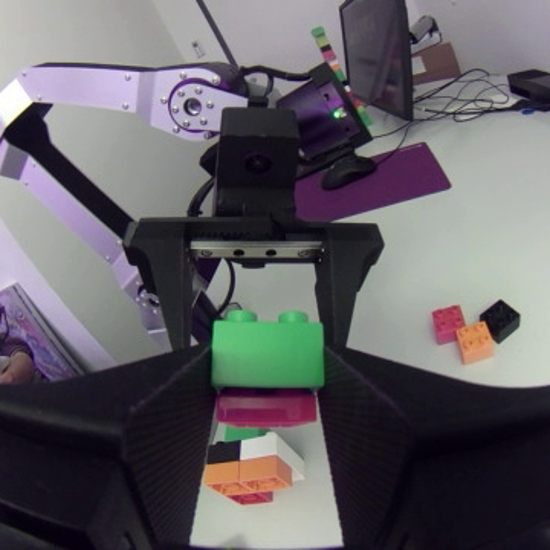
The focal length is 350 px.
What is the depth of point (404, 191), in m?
0.581
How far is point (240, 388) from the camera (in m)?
0.099
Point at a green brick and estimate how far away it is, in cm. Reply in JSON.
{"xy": [266, 353], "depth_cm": 9.6}
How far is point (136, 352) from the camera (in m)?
1.362
